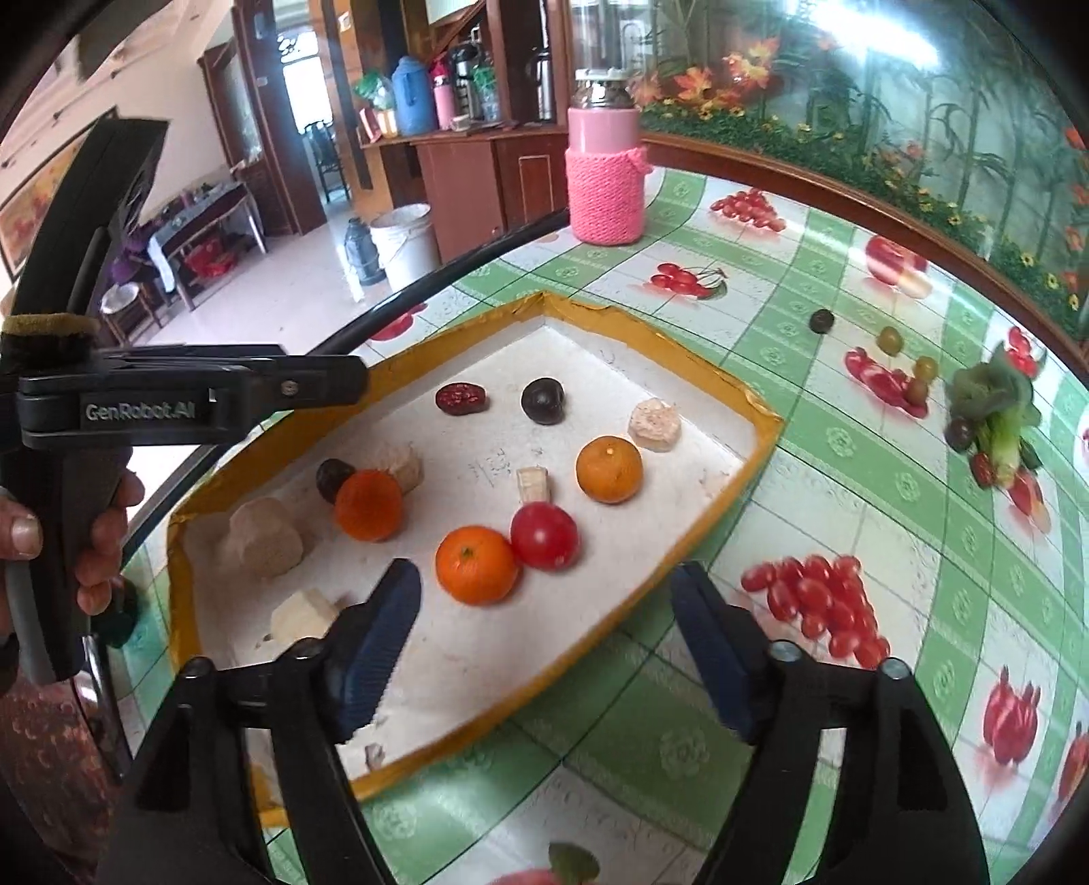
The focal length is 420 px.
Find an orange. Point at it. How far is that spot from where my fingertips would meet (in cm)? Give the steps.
Where the fingertips would meet: at (544, 569), depth ≈ 12.9 cm
Orange: at (610, 465), depth ≈ 19.0 cm
Ahead = object depth − fingertip depth = 19.0 − 12.9 = 6.1 cm
Right of the fingertips ≈ 3.1 cm
Down from the fingertips ≈ -3.2 cm
Distance = √(ahead² + right² + down²) = √(6.1² + 3.1² + (-3.2)²) = 7.6 cm
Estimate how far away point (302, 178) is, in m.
2.540
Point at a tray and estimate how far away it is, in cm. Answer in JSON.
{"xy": [470, 665], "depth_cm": 15.9}
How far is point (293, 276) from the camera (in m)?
2.263
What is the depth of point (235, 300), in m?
2.217
